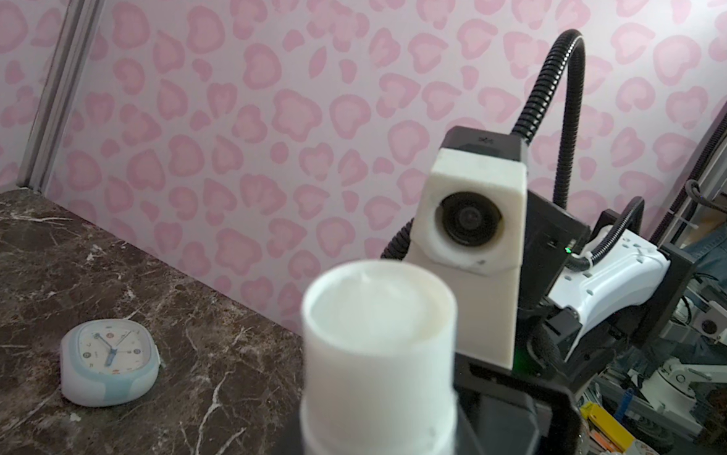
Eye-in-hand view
Query: How much greater is the camera distance to the surface at (x=212, y=188) than to the surface at (x=235, y=383)? I need it in millimeters. A rough figure will do.
Result: 159mm
Query: What's the 3D distance the surface at (x=117, y=18) to the surface at (x=212, y=188)? I need it in millimeters. A rough figure will do.
Result: 309mm
Query: Given 1000mm, is the surface at (x=134, y=287) nearer the camera than that? Answer yes or no.
Result: yes
Query: whats closer to the camera the surface at (x=117, y=18) or the surface at (x=683, y=274)
Result: the surface at (x=683, y=274)
Query: Taking 1000mm as the threshold, is the surface at (x=149, y=226) beyond it from the camera? Answer yes or no.
Result: no
Query: What distance separates the surface at (x=25, y=78) from the camera? I need it in millimeters. A rough figure will do.
Result: 646mm
